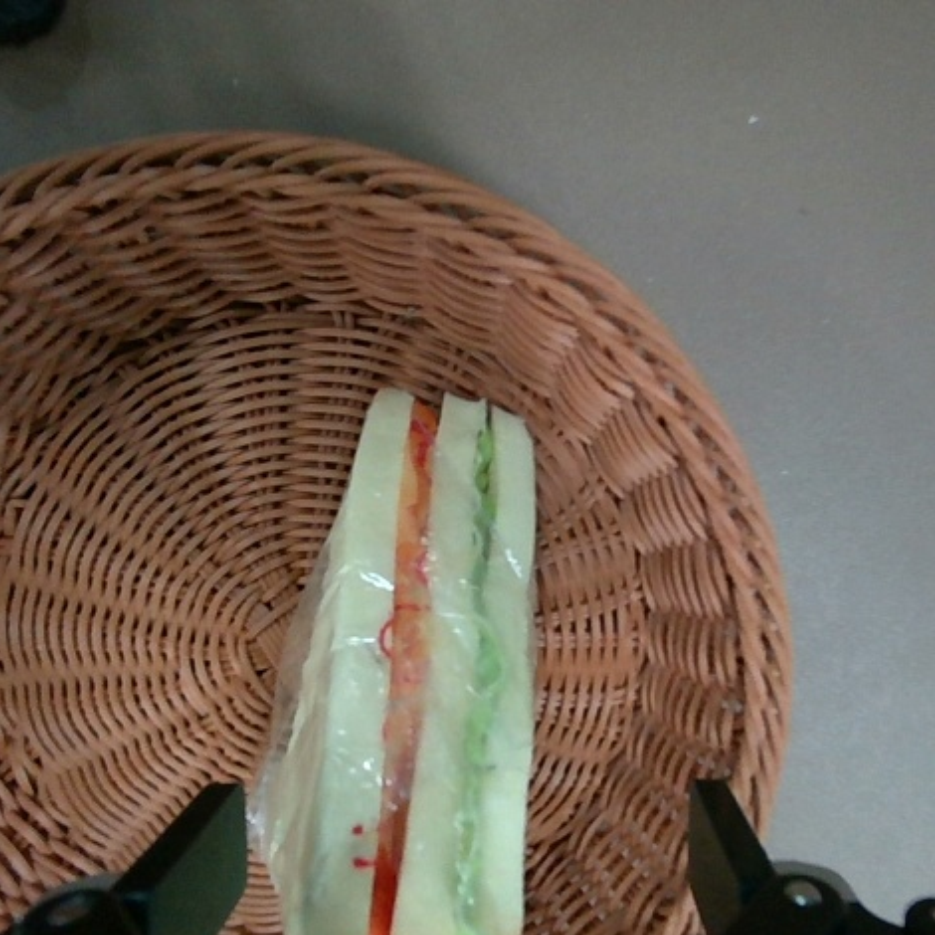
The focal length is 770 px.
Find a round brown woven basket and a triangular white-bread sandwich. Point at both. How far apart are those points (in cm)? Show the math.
Round brown woven basket: at (174, 319), depth: about 23.5 cm
Triangular white-bread sandwich: at (394, 826), depth: about 18.9 cm
Offset in the image plane: about 15.6 cm
Depth offset = 23.5 - 18.9 = 4.6 cm
Total distance = sqrt(offset in the image plane^2 + depth offset^2) = sqrt(15.6^2 + 4.6^2) = 16.3 cm
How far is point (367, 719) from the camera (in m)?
0.192
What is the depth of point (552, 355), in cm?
22.8
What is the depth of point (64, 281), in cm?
21.2
